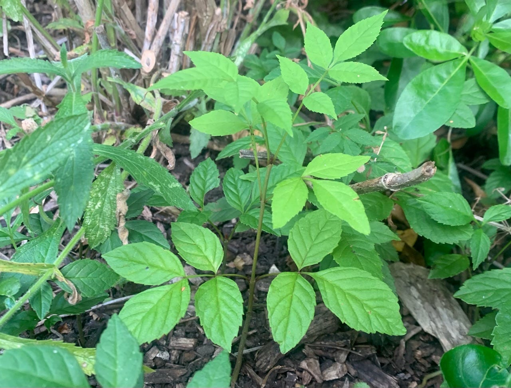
length the green leaflet at (290, 309) please
Measure in metres.
0.05 m.
Could you tell me whether the piece of wood at (430, 304) would fit into a gap 0.07 m wide? (Y/N)
Y.
real length of the bright green leaf at (360, 300) (metres)?
0.07 m.
Jaw opening for the green leaflet at (290, 309) (metres)?
0.03 m.
will need to grip the bright green leaf at (360, 300), how wide is it
Measure in metres.
0.03 m.
